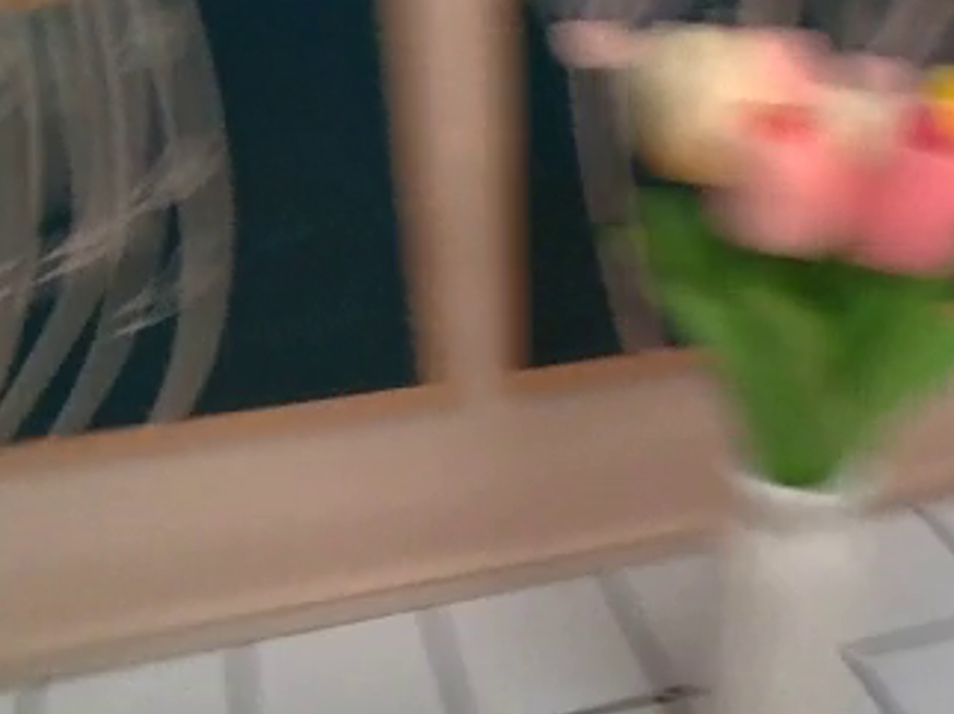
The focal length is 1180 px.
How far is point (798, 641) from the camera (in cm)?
44.0
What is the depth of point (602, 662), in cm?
59.7
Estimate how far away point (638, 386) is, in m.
0.64
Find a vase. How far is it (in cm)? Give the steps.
Pixel: (795, 561)
Edges: (711, 650), (846, 668)
Apparent span = √((846 − 711)² + (668 − 650)²) = 136 px
True span ≈ 5.3 cm
Depth = focal length × true span / apparent span = 1180 × 5.3 / 136 = 46.0 cm
